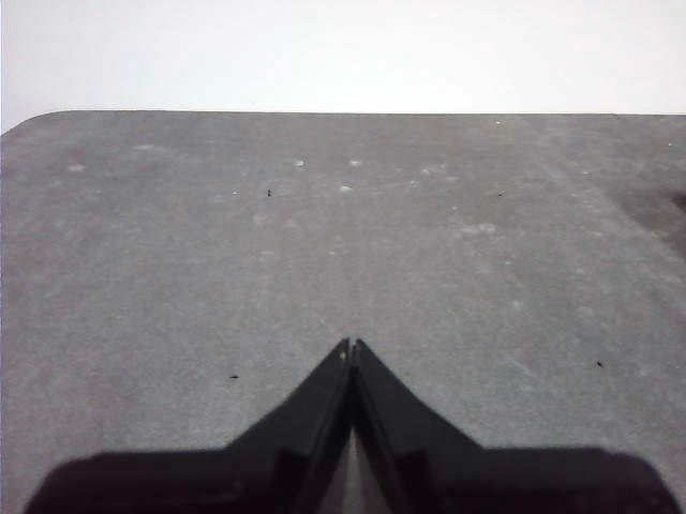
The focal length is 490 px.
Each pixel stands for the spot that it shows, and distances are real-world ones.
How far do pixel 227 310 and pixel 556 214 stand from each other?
320 mm

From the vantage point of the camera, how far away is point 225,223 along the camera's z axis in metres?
0.43

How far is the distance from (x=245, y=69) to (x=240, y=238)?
14.93 inches

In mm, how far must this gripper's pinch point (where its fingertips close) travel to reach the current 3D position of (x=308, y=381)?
30

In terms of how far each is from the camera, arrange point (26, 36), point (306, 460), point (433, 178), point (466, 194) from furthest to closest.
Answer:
1. point (26, 36)
2. point (433, 178)
3. point (466, 194)
4. point (306, 460)

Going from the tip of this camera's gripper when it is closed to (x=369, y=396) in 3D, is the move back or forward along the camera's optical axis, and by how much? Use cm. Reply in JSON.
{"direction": "back", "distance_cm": 3.6}

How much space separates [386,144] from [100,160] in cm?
33.6

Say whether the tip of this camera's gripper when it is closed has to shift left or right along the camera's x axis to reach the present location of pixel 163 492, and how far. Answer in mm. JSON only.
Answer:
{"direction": "left", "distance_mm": 20}

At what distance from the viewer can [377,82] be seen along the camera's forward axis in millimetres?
714

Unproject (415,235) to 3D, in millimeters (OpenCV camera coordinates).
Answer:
(56, -20, 426)

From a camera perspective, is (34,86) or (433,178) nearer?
(433,178)

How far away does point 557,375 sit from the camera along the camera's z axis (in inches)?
11.33

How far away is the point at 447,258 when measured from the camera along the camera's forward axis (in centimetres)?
39.4

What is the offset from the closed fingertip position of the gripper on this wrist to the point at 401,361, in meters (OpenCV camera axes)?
(0.030, 0.036, 0.161)

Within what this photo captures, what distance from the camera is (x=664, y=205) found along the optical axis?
49.2cm

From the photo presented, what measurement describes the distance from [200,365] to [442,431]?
0.748 feet

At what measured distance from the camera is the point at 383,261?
15.23 inches

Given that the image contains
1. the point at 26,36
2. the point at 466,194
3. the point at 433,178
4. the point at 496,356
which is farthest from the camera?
the point at 26,36

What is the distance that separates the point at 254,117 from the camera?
2.291 feet

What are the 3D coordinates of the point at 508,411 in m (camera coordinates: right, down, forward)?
(0.085, 0.083, 0.264)

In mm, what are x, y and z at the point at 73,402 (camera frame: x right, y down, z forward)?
(-147, 77, 260)

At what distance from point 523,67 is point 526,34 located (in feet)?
0.15

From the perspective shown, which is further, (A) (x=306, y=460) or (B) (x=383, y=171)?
(B) (x=383, y=171)

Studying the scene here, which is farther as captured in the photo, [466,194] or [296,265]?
[466,194]

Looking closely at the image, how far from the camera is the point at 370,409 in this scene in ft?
0.30

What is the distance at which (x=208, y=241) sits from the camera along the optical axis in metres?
0.41

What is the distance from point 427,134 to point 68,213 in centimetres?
43.7
